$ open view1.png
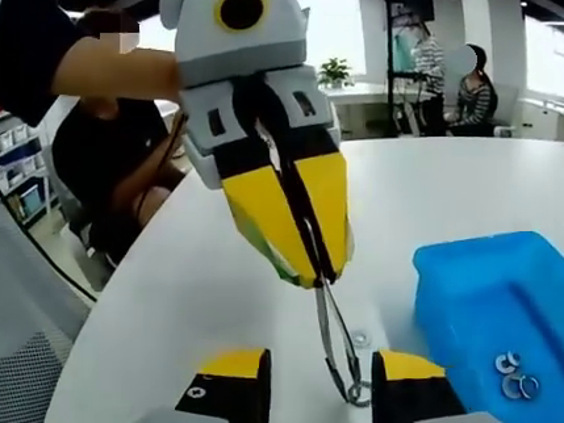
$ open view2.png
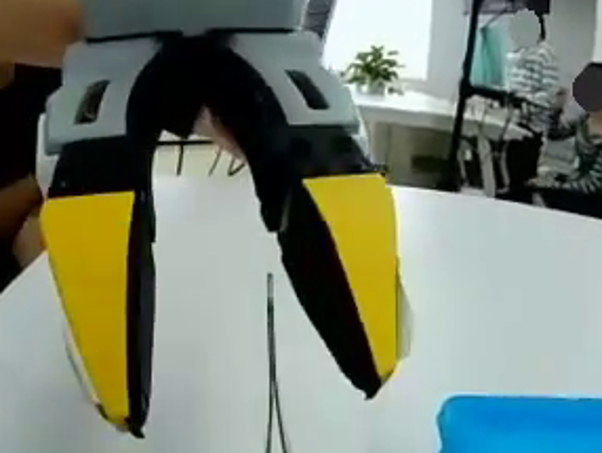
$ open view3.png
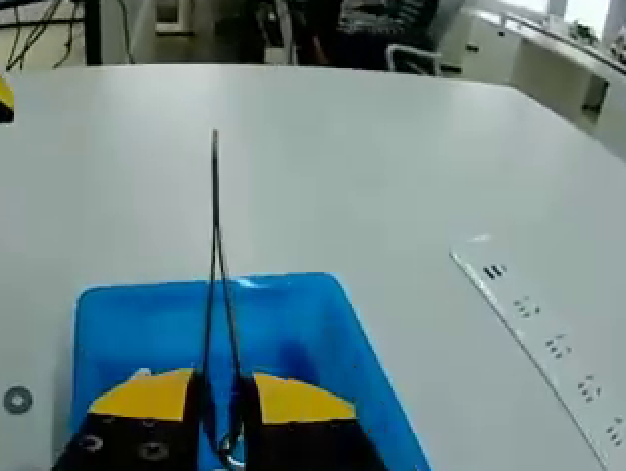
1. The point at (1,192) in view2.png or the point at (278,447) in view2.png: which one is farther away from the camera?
The point at (1,192) in view2.png
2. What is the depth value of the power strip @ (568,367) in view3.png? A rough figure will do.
0.25 m
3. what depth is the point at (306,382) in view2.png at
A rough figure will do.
0.24 m
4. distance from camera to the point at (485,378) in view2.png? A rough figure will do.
0.25 m
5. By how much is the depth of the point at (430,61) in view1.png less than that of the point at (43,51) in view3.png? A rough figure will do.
0.99 m
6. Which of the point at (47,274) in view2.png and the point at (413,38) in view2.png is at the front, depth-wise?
The point at (47,274) in view2.png
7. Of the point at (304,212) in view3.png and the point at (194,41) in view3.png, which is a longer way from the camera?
The point at (194,41) in view3.png
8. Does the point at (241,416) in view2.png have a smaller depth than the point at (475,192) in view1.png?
Yes
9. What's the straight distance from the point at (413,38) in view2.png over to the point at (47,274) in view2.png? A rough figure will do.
4.18 m
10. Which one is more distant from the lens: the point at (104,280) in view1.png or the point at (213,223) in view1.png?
The point at (104,280) in view1.png
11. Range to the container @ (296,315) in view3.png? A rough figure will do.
0.21 m
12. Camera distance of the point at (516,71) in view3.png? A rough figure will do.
2.45 m
